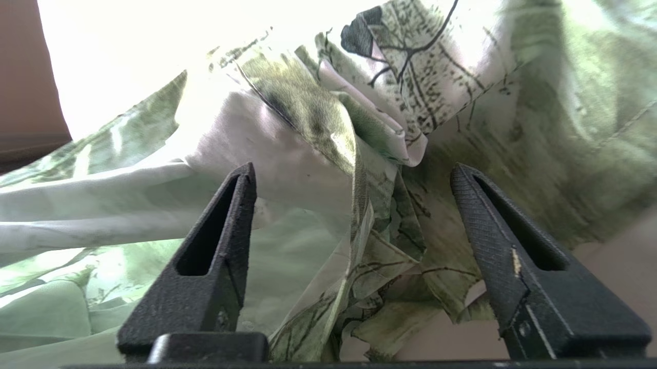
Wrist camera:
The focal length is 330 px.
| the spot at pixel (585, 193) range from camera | 0.147 meters |
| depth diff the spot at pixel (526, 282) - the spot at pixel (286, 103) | -0.056 meters |
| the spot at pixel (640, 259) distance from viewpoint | 0.136 meters |
